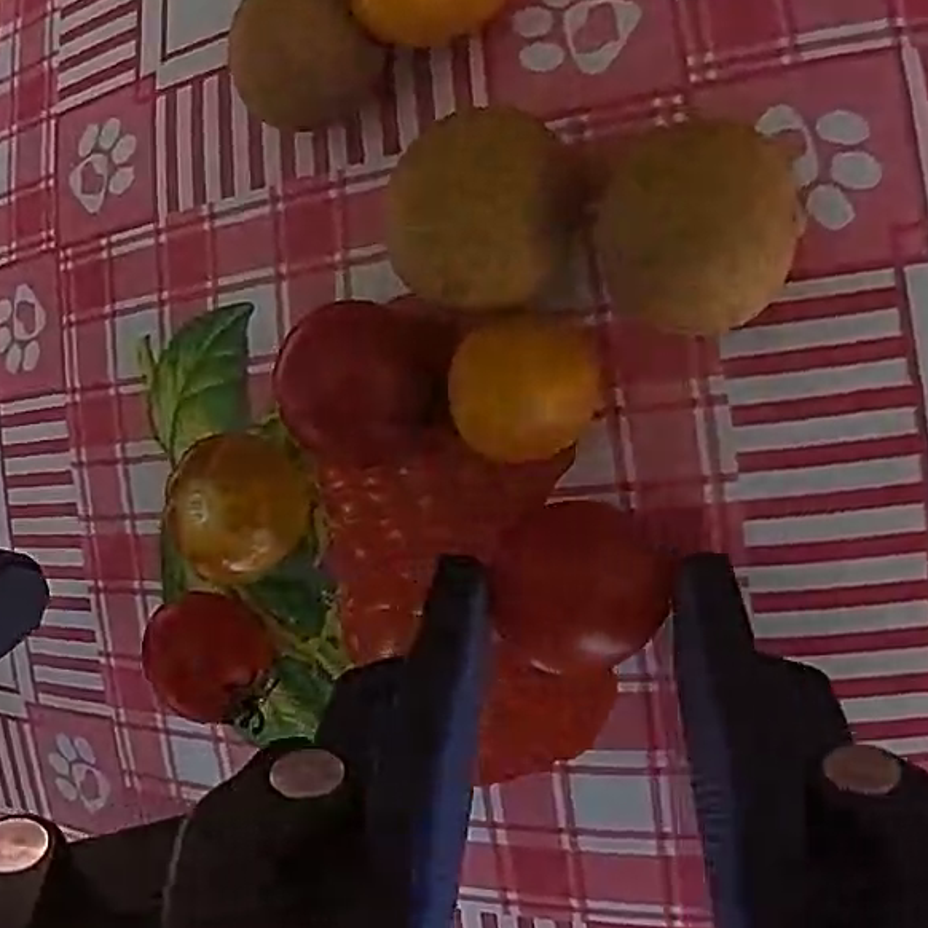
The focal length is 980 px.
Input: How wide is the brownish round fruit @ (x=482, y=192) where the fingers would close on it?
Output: 1.0 inches
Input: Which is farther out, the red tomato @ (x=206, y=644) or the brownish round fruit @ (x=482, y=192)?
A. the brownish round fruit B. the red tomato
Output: B.
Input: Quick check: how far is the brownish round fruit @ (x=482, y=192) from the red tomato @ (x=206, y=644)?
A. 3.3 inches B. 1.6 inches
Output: A.
